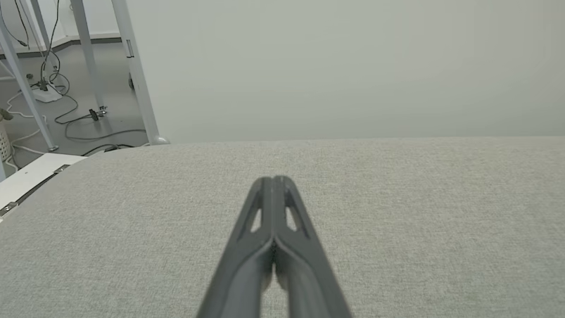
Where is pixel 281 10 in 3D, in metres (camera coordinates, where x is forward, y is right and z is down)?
(0.600, -0.002, -0.260)

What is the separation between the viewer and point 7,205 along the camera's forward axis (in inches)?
27.48

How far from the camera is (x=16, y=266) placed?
29.4 cm

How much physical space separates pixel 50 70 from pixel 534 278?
250.9 cm

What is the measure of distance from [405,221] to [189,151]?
0.957 ft

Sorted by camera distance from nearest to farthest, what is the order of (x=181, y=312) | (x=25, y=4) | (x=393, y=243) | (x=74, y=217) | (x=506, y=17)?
(x=181, y=312) < (x=393, y=243) < (x=74, y=217) < (x=506, y=17) < (x=25, y=4)

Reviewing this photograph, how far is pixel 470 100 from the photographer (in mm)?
654

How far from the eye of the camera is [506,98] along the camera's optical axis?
64.5 centimetres

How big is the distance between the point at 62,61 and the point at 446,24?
2587 mm

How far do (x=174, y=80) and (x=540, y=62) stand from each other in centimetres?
66.5

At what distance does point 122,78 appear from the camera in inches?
76.78

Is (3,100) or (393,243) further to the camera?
(3,100)

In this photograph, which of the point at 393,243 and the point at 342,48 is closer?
the point at 393,243

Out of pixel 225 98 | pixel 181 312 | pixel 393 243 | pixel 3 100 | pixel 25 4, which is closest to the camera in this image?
pixel 181 312

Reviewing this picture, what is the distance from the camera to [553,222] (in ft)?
1.00

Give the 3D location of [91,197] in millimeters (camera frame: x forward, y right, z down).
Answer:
(380, -220, 44)

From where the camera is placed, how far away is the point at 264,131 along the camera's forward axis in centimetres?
73.3

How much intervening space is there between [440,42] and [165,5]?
1.606 ft

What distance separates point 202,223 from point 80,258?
0.371 ft

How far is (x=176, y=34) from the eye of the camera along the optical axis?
2.097 ft

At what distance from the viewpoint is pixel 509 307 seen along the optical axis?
0.781 feet

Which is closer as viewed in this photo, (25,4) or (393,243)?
(393,243)

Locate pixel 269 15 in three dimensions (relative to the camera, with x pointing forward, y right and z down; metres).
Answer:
(0.606, -0.022, -0.254)
